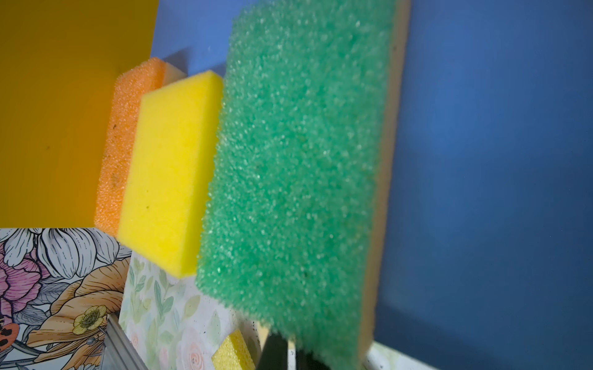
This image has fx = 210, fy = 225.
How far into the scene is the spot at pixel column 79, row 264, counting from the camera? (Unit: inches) roughly 18.1in
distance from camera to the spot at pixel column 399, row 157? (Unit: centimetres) roughly 7.0cm
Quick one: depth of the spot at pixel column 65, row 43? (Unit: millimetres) roughly 147mm
